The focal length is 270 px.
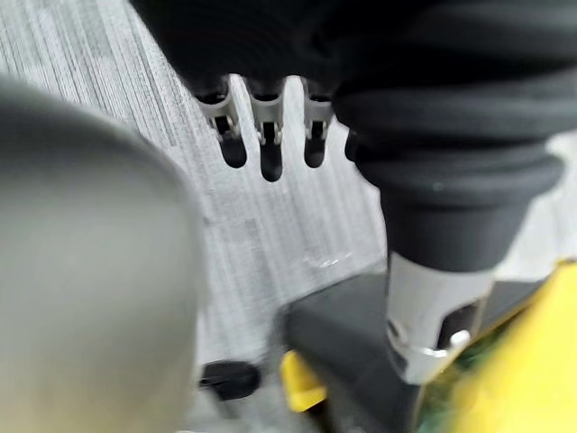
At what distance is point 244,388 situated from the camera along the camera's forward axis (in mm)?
523

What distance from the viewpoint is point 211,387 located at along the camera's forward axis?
0.51 metres

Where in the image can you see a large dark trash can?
(347, 329)

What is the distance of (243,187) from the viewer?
0.58 metres

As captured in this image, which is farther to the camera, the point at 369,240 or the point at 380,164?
the point at 369,240

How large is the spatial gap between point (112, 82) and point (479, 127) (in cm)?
63.6

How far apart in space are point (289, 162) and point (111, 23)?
426 mm

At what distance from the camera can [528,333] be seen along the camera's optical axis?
0.24 meters

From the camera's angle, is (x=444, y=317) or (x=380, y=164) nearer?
(x=380, y=164)

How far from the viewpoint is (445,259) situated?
0.238 feet

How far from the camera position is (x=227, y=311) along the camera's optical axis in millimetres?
538

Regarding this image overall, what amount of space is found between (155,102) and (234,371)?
1.766 feet

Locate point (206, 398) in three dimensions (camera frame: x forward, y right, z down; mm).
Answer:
(503, -167, 322)

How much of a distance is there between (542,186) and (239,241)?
1.746 ft

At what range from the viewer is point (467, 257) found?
0.237 feet

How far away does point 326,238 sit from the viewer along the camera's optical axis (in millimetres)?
647

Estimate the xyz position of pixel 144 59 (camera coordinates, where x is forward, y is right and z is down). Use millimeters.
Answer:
(527, -295, -319)

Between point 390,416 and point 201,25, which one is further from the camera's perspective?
point 390,416
